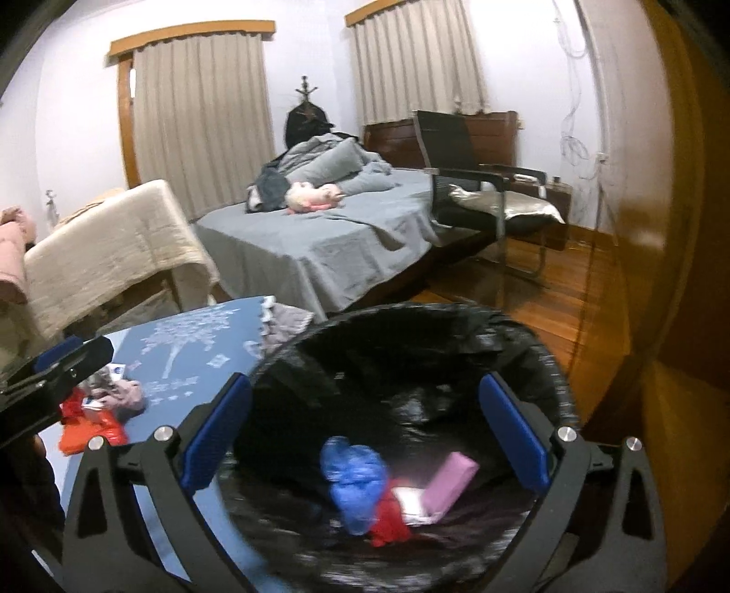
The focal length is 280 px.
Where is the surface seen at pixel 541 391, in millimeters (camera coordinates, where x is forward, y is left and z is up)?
(216, -165, -87)

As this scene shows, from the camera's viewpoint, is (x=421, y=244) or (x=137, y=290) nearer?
(x=421, y=244)

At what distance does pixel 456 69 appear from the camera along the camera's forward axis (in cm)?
175.7

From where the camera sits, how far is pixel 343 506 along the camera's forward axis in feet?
0.816

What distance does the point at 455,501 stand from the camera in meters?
0.248

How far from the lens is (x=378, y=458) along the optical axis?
0.315m

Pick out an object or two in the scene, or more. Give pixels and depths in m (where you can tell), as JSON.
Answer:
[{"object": "black chair", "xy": [479, 183]}, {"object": "wooden floor", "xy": [570, 283], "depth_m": 1.318}]

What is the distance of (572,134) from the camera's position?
1438 mm

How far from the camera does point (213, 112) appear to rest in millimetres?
1974

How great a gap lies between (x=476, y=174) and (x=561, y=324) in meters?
0.759

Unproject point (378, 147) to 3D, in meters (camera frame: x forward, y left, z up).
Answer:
(2.793, -0.139, 1.685)

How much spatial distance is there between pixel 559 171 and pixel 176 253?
2.489 m

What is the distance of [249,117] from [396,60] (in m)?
1.615

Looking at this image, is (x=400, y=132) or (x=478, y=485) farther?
(x=400, y=132)

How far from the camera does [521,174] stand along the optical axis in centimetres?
119.0

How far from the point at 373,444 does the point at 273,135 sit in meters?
3.117

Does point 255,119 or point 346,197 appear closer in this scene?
point 346,197

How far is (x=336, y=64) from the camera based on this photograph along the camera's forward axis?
8.356 feet
